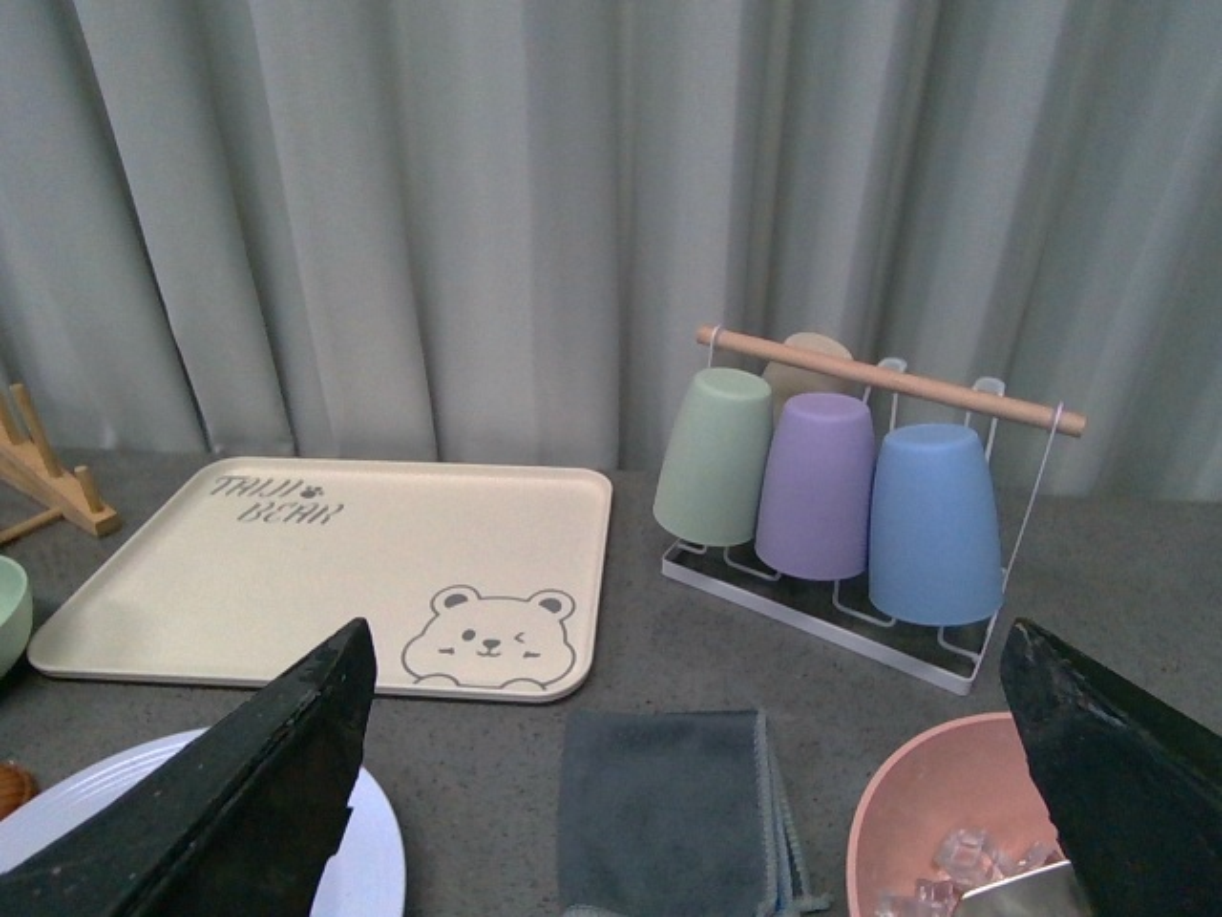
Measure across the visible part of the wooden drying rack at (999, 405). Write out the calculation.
Real size ≈ 26.1 cm
Edges: (697, 332), (1085, 427)
Size in pixels = √((1085 - 697)² + (427 - 332)²) = 399 px
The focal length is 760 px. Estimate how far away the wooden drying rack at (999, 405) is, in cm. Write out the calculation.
Distance from the camera = focal length × real size / size in pixels = 760 × 26.1 / 399 = 49.7 cm
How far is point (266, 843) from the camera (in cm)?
7.4
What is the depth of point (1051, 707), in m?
0.090
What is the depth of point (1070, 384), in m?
0.672
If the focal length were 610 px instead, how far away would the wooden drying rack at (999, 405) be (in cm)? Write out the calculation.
Distance from the camera = focal length × real size / size in pixels = 610 × 26.1 / 399 = 39.9 cm
